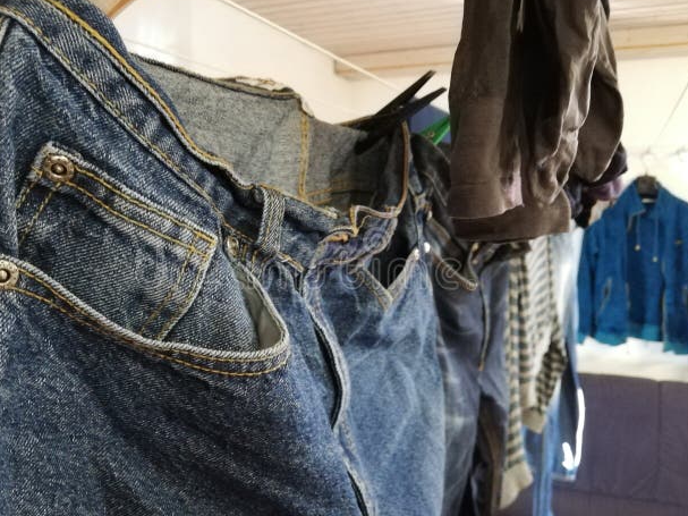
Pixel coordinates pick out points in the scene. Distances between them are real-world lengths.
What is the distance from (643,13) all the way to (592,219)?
1.05m

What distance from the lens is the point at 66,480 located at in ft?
1.19

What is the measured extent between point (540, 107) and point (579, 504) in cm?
235

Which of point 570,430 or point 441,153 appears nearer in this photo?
point 441,153

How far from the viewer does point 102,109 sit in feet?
1.17

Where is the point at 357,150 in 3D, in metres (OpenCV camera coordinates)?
(0.02, -0.14, 0.77)

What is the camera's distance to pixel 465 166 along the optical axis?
0.53 meters

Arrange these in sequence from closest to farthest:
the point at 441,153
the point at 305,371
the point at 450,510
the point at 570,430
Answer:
the point at 305,371
the point at 441,153
the point at 450,510
the point at 570,430

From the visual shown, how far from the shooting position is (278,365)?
1.27 feet

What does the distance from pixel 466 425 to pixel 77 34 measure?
742 mm

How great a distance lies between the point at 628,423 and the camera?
2513 millimetres

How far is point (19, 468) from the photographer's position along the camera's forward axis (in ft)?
1.12

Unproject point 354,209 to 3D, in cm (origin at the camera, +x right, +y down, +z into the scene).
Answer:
(1, -5, 59)

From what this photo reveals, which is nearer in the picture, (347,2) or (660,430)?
(347,2)

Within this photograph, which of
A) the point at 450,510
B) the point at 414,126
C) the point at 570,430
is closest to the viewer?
the point at 450,510

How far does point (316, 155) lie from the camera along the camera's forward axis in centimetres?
73

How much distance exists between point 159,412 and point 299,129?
42 cm

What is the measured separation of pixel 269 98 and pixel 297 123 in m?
0.05

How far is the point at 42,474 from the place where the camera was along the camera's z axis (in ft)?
1.15

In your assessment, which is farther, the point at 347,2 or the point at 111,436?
the point at 347,2

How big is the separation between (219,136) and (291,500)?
0.38 metres

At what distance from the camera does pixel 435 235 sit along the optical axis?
823 mm

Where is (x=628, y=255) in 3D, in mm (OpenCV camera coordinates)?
(1185, -9, 2599)
